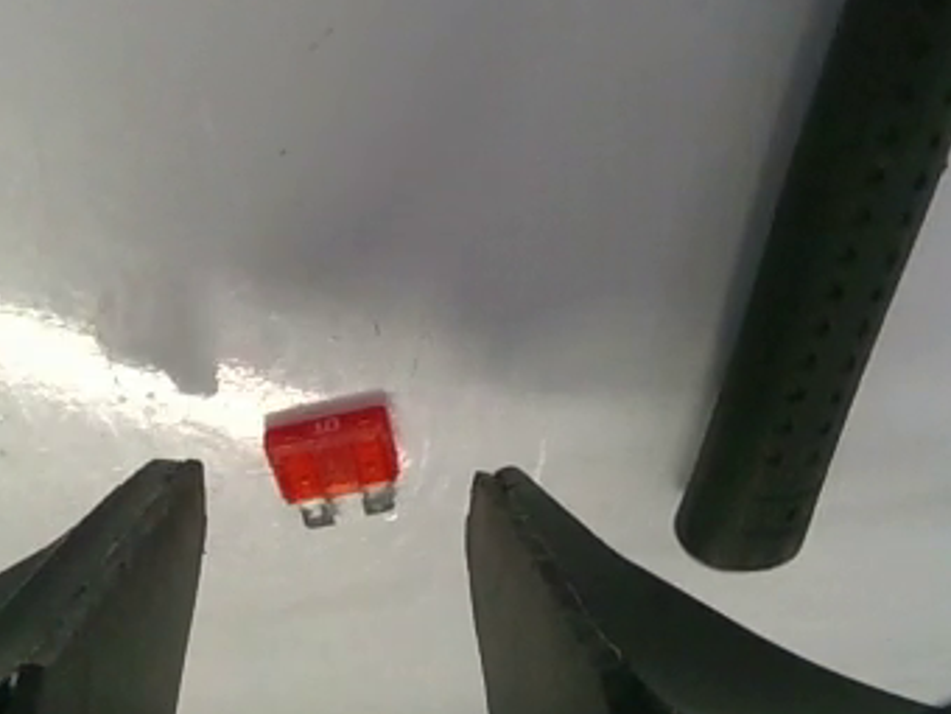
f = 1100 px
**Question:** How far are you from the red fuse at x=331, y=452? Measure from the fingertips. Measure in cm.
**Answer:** 2cm away.

